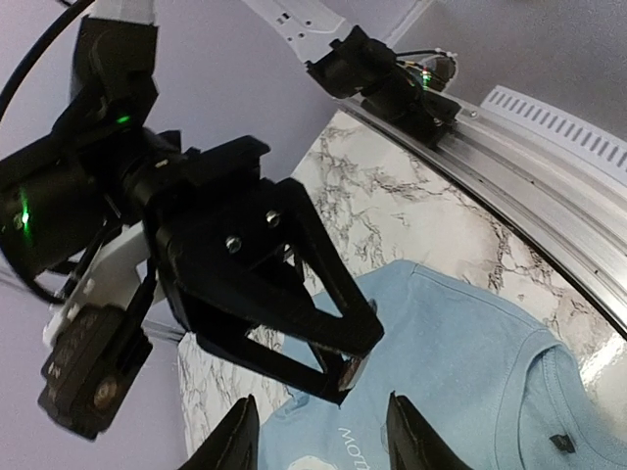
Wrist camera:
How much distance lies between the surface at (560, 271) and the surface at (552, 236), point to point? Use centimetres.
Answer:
~3.2 cm.
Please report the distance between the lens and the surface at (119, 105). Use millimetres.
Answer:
~156 mm.
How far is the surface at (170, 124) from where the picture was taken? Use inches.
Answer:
~21.5 in.
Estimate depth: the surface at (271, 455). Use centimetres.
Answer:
~37.7 cm.
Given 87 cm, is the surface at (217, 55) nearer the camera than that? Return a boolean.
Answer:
True
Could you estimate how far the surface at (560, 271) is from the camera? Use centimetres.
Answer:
~21.7 cm.
